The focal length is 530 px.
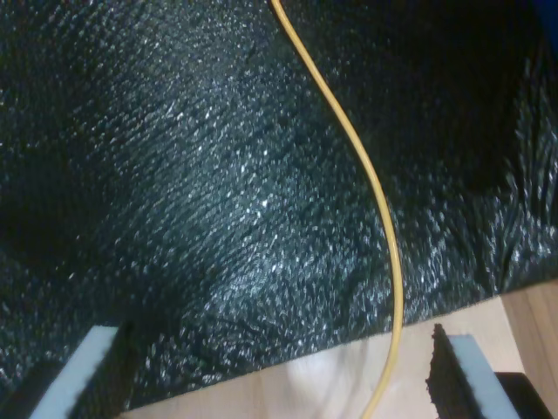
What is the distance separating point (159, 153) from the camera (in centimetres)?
39.7

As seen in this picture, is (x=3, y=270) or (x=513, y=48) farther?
(x=513, y=48)

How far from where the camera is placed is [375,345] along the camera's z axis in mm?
381

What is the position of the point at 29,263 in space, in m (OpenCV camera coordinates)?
(-0.178, 0.039, 0.372)

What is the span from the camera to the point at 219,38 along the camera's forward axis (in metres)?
0.420

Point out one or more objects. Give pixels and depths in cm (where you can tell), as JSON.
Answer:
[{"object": "long thin orange-yellow network cable", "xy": [376, 182]}, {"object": "crinkled black bubble-wrap sheet", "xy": [173, 175], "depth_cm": 39.4}]

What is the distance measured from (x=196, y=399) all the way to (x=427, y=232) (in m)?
0.204

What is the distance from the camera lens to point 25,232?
37.6 centimetres

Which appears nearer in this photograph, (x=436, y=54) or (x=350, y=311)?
(x=350, y=311)

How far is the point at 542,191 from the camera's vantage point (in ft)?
1.355

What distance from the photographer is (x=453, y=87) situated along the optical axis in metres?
0.426

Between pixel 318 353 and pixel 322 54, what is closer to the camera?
pixel 318 353

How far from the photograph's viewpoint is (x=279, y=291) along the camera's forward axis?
1.252 feet

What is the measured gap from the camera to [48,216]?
38.0cm

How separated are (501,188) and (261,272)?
0.196 meters

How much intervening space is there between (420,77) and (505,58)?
7.3 cm

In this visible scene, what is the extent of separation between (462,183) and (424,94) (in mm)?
77

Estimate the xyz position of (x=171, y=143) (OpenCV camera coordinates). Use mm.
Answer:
(-86, -48, 399)
